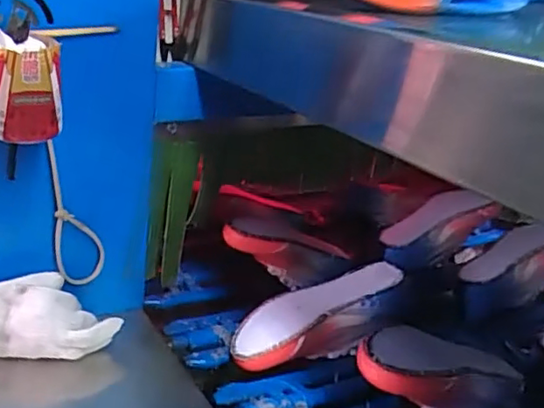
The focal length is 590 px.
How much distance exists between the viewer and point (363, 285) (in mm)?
770

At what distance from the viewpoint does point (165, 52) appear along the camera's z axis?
2.196ft

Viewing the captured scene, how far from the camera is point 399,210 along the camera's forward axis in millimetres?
1129

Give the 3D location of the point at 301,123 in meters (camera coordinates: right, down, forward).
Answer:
(0.031, -0.100, 0.773)

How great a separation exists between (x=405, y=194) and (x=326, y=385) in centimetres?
49.4

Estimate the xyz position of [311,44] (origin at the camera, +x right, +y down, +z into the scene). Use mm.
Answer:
(33, -152, 591)

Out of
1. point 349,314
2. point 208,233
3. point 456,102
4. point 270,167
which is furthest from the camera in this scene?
point 456,102

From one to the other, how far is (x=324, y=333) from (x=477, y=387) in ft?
0.577

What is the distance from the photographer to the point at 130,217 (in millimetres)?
708

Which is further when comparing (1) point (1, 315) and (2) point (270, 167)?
(2) point (270, 167)

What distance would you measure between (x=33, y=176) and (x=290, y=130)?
34.5 centimetres

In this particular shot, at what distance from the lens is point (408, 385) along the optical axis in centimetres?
58.0

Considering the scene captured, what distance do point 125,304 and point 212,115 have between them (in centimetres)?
25.5

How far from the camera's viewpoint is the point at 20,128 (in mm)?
495

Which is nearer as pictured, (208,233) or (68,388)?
(68,388)

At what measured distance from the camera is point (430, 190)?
1111 millimetres

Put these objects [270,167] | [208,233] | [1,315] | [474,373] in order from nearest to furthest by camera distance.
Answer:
[1,315] → [474,373] → [270,167] → [208,233]

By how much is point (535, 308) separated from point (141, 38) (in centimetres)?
68.4

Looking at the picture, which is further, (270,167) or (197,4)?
(270,167)

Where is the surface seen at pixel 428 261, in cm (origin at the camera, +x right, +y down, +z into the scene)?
(23.5, 9.2, 99.5)

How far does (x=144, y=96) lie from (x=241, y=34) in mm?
126

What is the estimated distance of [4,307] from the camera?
583 millimetres

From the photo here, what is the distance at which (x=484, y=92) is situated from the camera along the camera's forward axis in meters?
1.028
